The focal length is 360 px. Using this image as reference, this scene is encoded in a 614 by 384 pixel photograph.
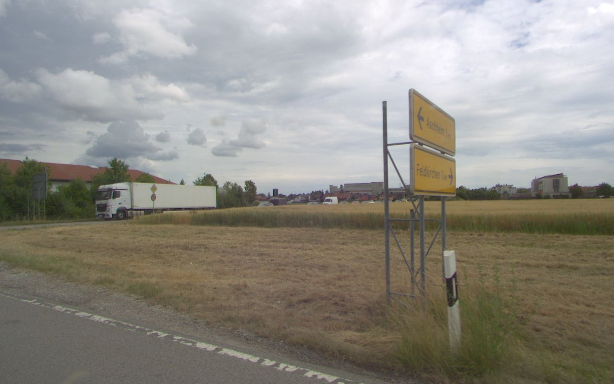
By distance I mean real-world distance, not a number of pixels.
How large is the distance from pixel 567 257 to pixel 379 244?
18.6 ft

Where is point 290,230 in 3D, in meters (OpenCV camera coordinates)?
(-0.85, 1.94, 19.11)

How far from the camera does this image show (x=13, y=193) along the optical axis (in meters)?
40.8

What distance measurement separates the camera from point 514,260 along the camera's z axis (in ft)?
31.8

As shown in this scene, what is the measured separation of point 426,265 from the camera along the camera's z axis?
9105mm

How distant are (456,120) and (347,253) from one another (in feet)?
20.7

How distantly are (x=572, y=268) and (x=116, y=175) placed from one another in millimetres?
53976

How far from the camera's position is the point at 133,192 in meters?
40.3

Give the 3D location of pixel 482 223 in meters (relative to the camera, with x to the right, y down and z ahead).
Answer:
(8.83, 1.51, 18.28)

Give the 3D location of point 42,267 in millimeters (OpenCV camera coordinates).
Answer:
(-6177, 1696, 8462)

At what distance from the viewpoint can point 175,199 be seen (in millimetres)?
45559

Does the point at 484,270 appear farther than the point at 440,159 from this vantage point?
Yes

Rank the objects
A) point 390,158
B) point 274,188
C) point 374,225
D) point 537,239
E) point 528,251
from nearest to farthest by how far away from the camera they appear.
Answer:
point 390,158 < point 528,251 < point 537,239 < point 374,225 < point 274,188

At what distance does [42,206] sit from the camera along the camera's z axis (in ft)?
139

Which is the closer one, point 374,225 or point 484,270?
point 484,270

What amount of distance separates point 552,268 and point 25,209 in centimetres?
4847

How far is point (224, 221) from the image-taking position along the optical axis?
79.9ft

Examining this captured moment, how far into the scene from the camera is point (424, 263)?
31.5 ft

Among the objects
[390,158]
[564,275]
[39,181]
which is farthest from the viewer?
[39,181]

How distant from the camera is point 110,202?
38176 mm

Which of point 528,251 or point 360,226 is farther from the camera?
point 360,226

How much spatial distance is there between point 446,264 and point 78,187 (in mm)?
53028

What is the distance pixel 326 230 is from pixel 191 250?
822cm
